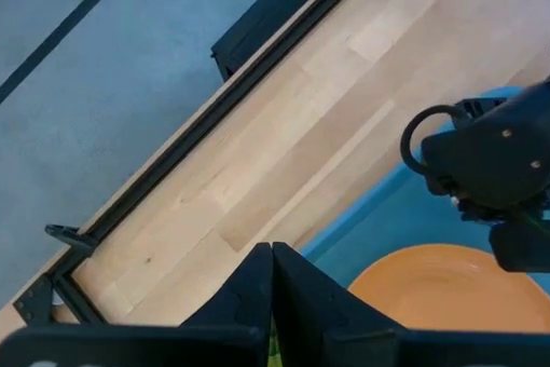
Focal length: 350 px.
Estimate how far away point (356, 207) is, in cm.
42.3
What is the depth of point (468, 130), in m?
0.234
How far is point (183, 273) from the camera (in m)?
0.464
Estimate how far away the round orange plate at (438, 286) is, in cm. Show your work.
Physical size ≈ 20.0 cm
Opposite edges: (352, 284), (541, 290)
Apparent size = sqrt((541 - 352)^2 + (290 - 284)^2) = 189 px
Depth = focal length * physical size / apparent size = 350 * 20.0 / 189 = 37.0 cm
